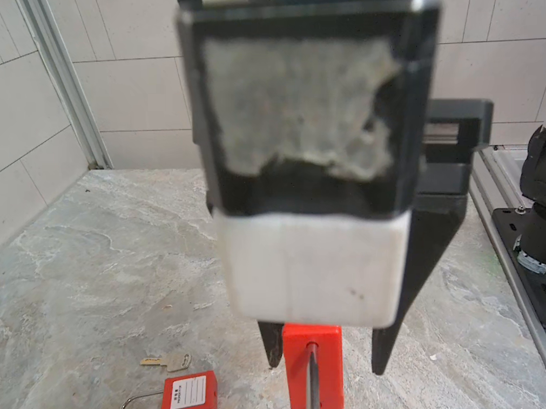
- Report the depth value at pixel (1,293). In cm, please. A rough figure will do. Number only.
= 50
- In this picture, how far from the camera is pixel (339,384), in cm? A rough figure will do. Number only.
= 13
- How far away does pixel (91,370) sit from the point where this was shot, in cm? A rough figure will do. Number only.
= 38
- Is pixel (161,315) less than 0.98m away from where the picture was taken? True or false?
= True
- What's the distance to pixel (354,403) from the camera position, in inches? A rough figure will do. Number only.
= 12
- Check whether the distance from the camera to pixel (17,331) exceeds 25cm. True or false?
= True
